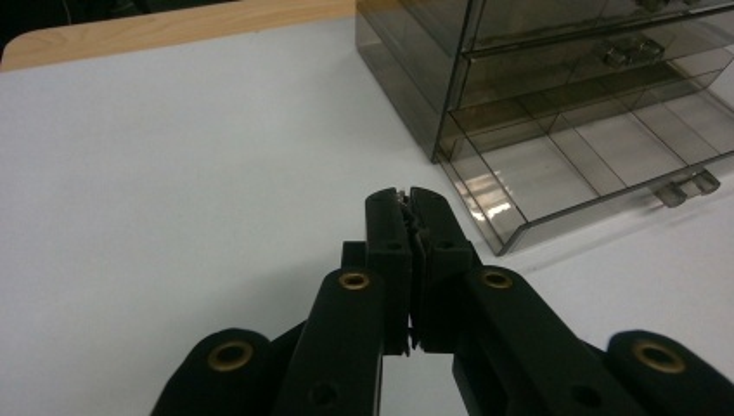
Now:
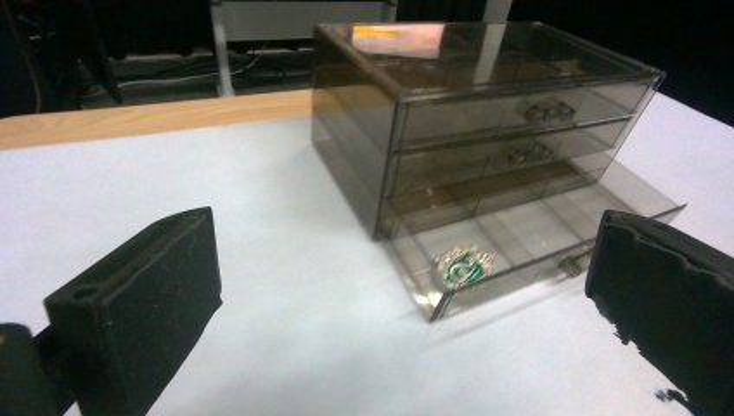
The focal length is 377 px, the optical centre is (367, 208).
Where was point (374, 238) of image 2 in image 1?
[433, 159]
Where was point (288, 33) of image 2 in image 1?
out of view
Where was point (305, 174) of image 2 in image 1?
[350, 86]
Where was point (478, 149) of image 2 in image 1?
[568, 48]
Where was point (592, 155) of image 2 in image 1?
[707, 52]
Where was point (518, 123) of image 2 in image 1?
[624, 12]
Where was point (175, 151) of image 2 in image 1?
[206, 63]
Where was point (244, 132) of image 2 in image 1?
[279, 39]
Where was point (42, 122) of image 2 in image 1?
[65, 35]
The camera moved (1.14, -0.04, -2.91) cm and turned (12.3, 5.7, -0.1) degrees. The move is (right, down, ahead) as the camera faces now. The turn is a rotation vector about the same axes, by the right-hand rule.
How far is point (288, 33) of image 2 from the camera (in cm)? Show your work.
Match in image 1: out of view, so can't triangulate
Depth ≈ 171.9 cm
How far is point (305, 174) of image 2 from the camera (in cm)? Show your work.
Match in image 1: (350, 86)
Lens distortion: small
Without the rotation = (350, 86) rotated by (-12.3, -5.7, 0.1) degrees = (314, 170)
Disparity in x = 314 - 305 = 9 px, too small to triangulate
Depth ≈ 30.8 cm
